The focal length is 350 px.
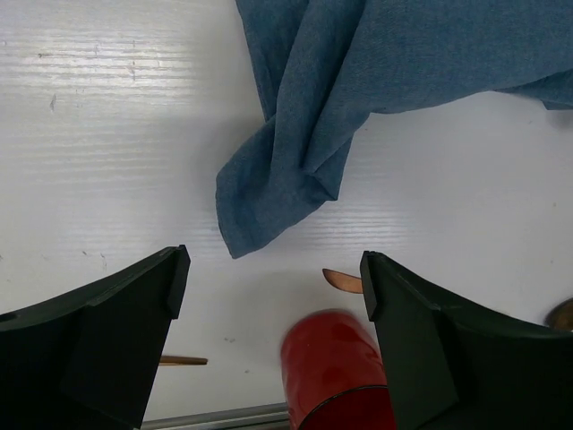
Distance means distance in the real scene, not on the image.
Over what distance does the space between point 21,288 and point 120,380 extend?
199mm

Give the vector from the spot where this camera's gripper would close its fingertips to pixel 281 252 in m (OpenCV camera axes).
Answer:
(0.002, 0.009, 0.122)

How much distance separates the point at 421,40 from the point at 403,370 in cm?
15.9

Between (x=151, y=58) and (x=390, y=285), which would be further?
(x=151, y=58)

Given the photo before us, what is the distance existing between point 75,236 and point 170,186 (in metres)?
0.073

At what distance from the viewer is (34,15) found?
0.611ft

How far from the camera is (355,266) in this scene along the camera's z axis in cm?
29.0

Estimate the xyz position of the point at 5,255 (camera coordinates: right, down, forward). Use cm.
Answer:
(-18.7, 2.5, 23.2)

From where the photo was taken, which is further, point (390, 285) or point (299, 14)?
point (299, 14)

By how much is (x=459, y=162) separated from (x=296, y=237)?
13.9 centimetres

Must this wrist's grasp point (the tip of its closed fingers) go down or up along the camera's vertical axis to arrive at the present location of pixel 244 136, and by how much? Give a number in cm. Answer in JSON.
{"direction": "up", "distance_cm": 7.0}

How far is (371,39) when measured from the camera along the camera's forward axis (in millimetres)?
177

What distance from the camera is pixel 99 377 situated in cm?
8.8

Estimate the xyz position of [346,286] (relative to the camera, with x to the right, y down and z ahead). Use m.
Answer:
(0.051, 0.057, 0.296)

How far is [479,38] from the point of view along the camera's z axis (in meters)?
0.190

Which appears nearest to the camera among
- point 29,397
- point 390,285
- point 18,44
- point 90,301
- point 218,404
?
point 29,397

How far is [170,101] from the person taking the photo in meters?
0.215

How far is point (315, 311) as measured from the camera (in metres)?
0.300

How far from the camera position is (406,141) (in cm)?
25.5

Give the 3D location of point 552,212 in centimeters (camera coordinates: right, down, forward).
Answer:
(23.7, -0.5, 30.9)

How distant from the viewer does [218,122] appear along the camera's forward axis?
225 millimetres

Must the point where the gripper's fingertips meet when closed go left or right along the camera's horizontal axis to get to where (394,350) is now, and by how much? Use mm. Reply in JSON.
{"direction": "right", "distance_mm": 41}

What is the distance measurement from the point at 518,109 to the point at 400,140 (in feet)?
0.317

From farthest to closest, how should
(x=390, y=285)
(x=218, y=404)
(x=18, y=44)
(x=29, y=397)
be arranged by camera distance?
(x=218, y=404) → (x=18, y=44) → (x=390, y=285) → (x=29, y=397)

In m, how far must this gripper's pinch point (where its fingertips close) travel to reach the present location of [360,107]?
0.103

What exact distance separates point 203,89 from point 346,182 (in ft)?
0.385
